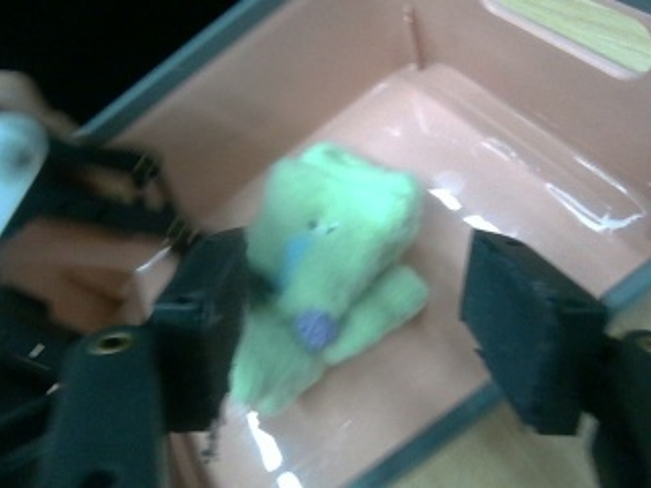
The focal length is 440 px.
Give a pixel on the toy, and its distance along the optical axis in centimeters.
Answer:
[330,253], 17.1 centimeters

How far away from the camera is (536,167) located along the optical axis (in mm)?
212

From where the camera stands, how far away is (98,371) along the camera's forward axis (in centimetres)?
6.2

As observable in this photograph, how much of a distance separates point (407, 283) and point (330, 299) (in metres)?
0.034

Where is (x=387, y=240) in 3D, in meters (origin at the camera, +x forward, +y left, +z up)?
(0.169, -0.023, 0.001)

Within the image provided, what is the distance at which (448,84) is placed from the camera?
0.250 m

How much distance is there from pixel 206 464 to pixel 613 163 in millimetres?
225

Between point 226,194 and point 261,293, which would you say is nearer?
point 261,293

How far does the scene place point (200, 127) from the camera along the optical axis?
22.7cm

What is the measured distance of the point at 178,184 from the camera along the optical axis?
24.2 centimetres

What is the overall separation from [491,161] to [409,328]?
0.093 m

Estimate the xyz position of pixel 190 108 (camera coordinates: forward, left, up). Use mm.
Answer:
(218, 67, 67)

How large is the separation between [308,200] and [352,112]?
0.104m

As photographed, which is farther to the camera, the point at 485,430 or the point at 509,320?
the point at 485,430

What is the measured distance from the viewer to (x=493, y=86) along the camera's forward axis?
0.230 metres

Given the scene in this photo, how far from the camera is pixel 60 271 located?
0.232m

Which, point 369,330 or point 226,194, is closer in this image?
point 369,330

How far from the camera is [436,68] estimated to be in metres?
0.257
